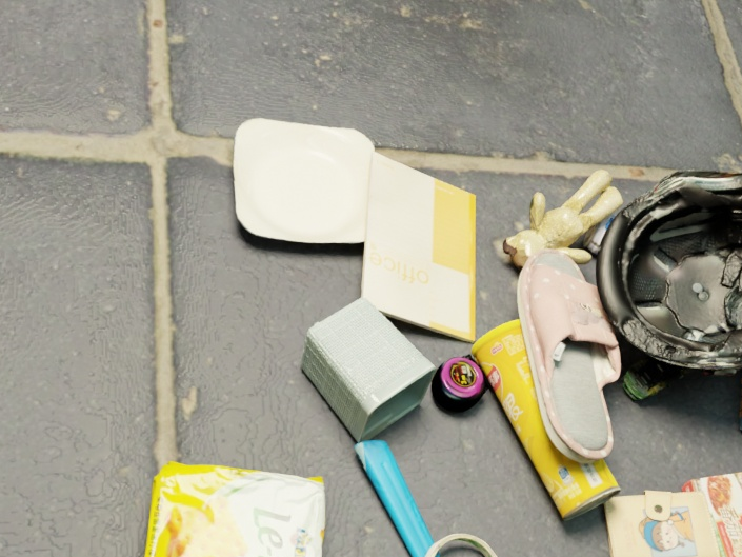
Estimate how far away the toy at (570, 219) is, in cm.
113.7
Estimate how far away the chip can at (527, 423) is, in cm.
103.4
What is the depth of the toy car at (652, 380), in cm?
112.2
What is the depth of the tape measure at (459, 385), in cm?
104.1
